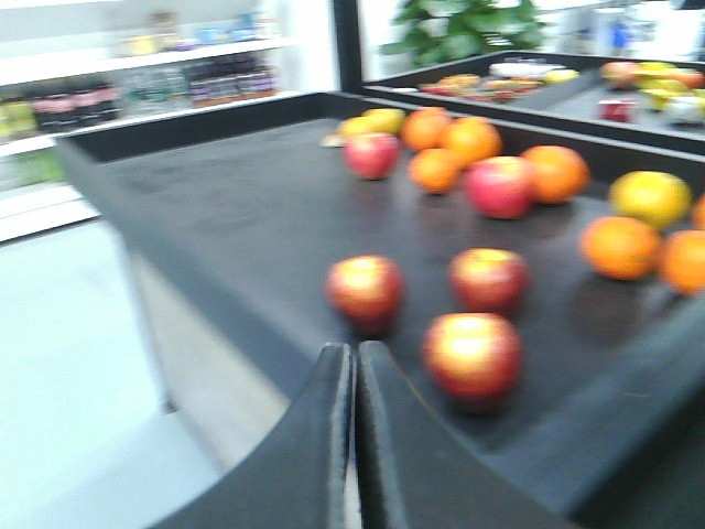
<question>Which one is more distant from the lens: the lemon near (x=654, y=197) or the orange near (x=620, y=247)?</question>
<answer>the lemon</answer>
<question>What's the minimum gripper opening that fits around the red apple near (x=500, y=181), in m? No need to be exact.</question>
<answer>0.10 m</answer>
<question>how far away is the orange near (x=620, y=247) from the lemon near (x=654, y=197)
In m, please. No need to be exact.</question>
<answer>0.15 m</answer>
